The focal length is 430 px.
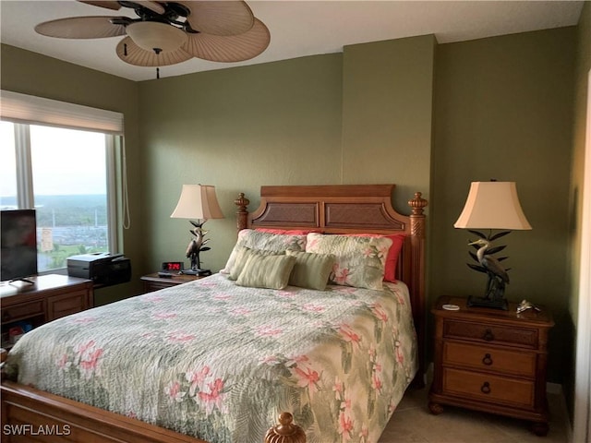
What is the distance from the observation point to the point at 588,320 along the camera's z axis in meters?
2.15

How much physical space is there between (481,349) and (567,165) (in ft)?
4.54

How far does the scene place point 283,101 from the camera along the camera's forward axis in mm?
3777

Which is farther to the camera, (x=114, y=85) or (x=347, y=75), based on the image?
(x=114, y=85)

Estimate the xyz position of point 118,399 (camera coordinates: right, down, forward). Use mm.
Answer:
(-696, 700, 1711)

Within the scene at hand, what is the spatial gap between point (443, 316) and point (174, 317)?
1638 millimetres

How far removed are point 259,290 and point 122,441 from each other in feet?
4.18

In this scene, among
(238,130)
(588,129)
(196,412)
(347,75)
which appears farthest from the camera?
(238,130)

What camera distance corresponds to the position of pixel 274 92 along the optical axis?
3803mm

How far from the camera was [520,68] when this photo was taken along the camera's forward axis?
3035mm

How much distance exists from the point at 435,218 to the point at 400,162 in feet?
1.66

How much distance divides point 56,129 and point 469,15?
3.38 metres

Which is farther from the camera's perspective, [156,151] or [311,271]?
[156,151]

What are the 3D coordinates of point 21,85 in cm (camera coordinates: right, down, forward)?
(-214, -107, 340)

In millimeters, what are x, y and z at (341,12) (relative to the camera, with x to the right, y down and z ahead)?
(286, -1310, 2721)

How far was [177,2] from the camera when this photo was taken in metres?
1.75

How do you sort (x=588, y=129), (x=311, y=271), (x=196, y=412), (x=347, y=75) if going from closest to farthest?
(x=196, y=412) → (x=588, y=129) → (x=311, y=271) → (x=347, y=75)

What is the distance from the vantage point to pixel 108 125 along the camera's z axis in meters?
4.11

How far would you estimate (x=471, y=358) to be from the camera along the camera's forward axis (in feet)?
8.80

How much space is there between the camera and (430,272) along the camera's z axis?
3305mm

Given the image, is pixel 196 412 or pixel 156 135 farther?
pixel 156 135

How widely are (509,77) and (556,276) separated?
1.42 meters

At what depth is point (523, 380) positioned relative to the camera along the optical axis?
2.56m
